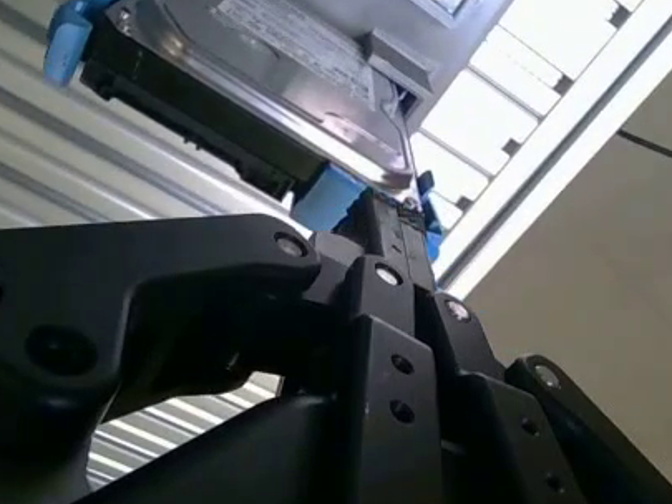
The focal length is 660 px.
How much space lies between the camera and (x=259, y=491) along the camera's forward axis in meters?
0.069

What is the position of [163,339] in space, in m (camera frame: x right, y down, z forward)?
(-0.024, 0.012, 0.092)

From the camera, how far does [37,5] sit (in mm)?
311

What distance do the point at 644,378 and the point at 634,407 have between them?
3.66 inches

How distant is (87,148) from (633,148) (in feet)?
3.543

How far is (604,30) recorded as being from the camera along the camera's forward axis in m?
0.311

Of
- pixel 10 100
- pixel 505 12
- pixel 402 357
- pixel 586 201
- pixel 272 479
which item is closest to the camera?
pixel 272 479

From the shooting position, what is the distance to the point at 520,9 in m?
0.307

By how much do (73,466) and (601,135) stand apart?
325mm

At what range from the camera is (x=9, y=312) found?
0.229 feet

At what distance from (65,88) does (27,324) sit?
0.966 ft

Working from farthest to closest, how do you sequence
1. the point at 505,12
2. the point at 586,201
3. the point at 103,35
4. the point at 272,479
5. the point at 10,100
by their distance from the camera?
the point at 586,201 > the point at 10,100 > the point at 505,12 > the point at 103,35 > the point at 272,479

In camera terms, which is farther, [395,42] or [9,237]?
[395,42]

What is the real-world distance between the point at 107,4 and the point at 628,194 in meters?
1.228

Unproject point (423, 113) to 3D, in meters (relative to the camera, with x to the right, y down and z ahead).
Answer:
(0.044, -0.069, 0.325)

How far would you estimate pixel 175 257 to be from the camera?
9.1 cm

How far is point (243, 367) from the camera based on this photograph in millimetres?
104

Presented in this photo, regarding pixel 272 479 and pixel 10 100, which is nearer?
pixel 272 479

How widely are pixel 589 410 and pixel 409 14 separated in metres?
0.239

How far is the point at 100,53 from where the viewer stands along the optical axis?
16.9 centimetres

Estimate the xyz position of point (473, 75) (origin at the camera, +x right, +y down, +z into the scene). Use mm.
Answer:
(69, -88, 324)

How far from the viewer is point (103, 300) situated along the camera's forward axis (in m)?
0.078

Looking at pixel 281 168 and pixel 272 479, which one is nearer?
pixel 272 479
